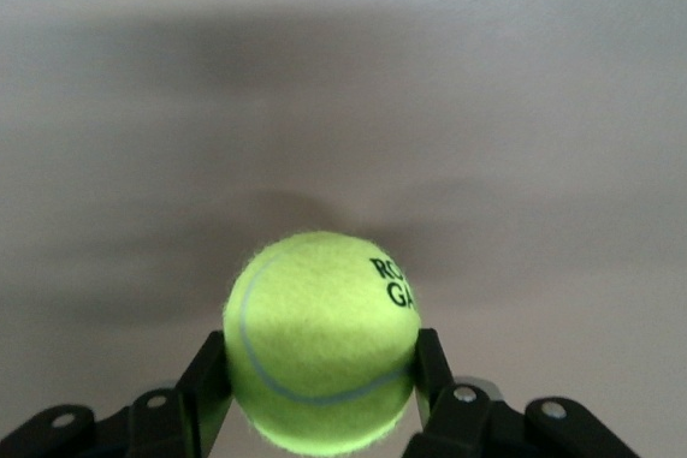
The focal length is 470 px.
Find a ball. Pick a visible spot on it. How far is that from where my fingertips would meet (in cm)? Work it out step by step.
Where the fingertips would meet: pixel (323, 350), depth ≈ 16.4 cm
Ball: pixel (323, 320), depth ≈ 13.8 cm
Ahead = object depth − fingertip depth = 13.8 − 16.4 = -2.6 cm
Right of the fingertips ≈ 0.2 cm
Down from the fingertips ≈ -1.8 cm
Distance = √(ahead² + right² + down²) = √((-2.6)² + 0.2² + (-1.8)²) = 3.2 cm
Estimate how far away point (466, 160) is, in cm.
21.1
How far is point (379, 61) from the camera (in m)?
0.195
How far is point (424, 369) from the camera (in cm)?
13.0
